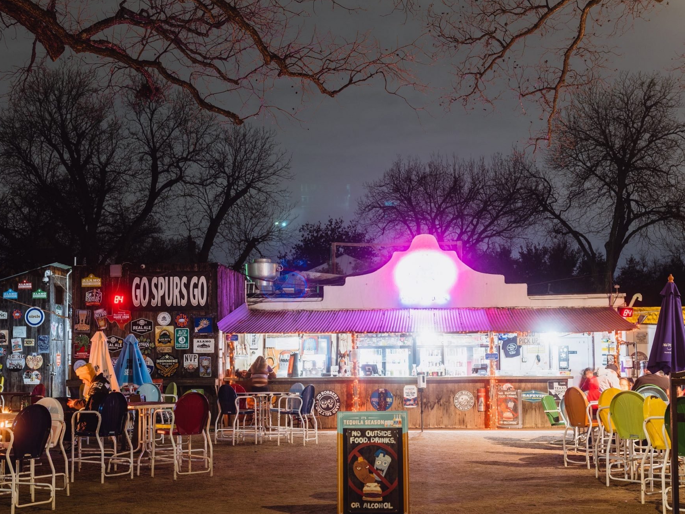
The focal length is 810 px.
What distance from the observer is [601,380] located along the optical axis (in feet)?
45.4

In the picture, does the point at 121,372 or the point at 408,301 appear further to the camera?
the point at 408,301

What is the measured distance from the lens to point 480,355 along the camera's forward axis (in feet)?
61.0

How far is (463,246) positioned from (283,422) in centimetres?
2196

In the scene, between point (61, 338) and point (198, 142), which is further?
point (198, 142)

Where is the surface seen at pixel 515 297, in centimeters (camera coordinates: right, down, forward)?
(414, 98, 1924)

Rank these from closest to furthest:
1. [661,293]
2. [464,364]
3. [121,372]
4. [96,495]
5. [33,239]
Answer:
[96,495] < [661,293] < [121,372] < [464,364] < [33,239]

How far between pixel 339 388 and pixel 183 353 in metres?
3.79

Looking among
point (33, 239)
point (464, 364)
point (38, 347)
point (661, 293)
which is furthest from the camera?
point (33, 239)

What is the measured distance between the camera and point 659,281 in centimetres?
4165

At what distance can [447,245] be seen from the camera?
21875mm

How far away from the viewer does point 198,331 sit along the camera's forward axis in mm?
18813

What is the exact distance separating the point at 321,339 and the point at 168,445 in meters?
5.72

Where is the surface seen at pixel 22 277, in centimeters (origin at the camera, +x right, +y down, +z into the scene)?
(-895, 58, 2266)

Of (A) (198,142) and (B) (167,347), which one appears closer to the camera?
(B) (167,347)

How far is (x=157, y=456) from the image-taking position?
11.4 metres

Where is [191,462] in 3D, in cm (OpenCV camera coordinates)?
(-208, 283, 1103)

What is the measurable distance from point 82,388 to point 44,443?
5030 millimetres

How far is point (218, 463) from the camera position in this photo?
11.5 m

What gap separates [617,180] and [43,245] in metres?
23.0

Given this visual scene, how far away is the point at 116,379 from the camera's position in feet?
43.1

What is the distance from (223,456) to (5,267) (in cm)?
2031

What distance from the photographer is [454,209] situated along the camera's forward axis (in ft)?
129
